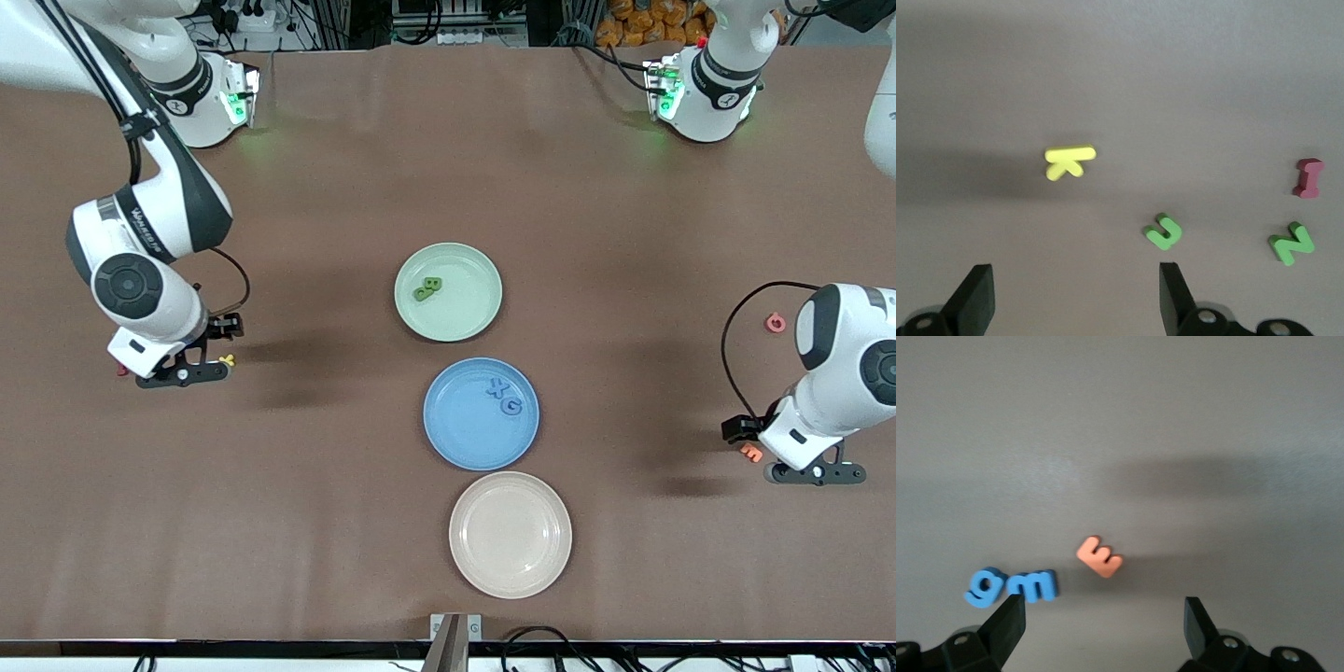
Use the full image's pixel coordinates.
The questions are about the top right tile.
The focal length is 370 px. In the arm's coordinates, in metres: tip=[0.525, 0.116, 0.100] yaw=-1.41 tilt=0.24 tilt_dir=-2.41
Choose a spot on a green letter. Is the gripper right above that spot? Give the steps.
Green letter: pixel (1161, 232)
Going straight down, the gripper lands at: (1064, 179)
Gap right in the picture ≈ 0.075 m
Gap up in the picture ≈ -0.051 m
Picture right, in the arm's axes = (cos(yaw), sin(yaw)) = (cos(-1.41), sin(-1.41)) = (0.160, -0.987)
Picture up, in the arm's axes = (-sin(yaw), cos(yaw)) = (0.987, 0.160)
Move = gap right × picture right + gap up × picture up = 0.075 × (0.160, -0.987) + (-0.051) × (0.987, 0.160) = (-0.038, -0.082) m
Target = tip + move = (0.525, 0.116) + (-0.038, -0.082) = (0.487, 0.034) m
Distance to move = √((-0.038)² + (-0.082)²) = 0.090 m
Lined up (within 0.02 m)? 0.090 ≥ 0.02, so no
